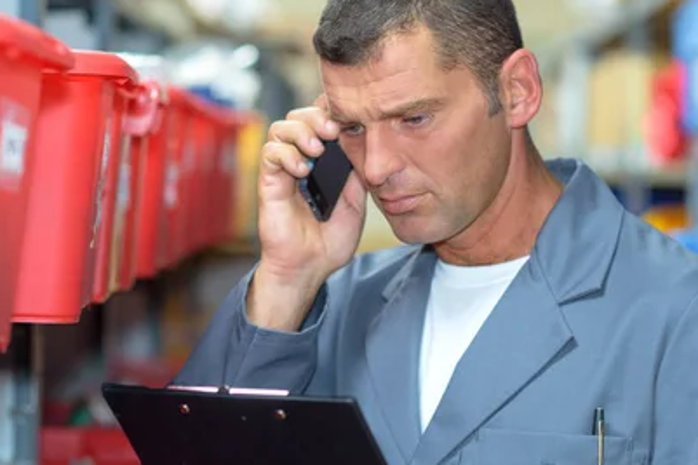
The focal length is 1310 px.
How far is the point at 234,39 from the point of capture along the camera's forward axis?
18.6ft

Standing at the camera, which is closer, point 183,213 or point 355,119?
point 355,119

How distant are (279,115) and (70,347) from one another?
187 centimetres

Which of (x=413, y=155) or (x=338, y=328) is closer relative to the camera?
(x=413, y=155)

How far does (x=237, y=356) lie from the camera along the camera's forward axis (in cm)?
188

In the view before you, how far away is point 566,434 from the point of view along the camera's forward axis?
169 cm

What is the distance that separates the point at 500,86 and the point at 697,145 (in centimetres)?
282

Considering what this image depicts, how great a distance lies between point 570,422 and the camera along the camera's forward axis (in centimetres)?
170

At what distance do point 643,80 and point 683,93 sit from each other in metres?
1.28

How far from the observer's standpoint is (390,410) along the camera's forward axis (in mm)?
1846

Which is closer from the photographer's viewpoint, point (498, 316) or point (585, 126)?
point (498, 316)

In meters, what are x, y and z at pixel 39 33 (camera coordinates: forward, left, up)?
(1.15, 0.27, 0.17)

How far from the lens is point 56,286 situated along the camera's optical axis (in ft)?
4.36

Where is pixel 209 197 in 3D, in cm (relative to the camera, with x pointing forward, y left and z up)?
(308, 33, 8)

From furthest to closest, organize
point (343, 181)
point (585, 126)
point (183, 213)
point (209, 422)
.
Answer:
point (585, 126) > point (183, 213) > point (343, 181) > point (209, 422)

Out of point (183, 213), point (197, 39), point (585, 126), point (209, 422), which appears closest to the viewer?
point (209, 422)

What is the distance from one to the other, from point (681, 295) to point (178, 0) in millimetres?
3585

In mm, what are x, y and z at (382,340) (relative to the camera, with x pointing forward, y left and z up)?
(1921, -49, -159)

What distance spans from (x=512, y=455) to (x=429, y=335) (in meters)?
0.26

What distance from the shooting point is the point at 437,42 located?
1690 mm

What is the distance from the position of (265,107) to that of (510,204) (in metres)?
3.41

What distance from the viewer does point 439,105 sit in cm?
168

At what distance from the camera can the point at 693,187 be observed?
4.82 m
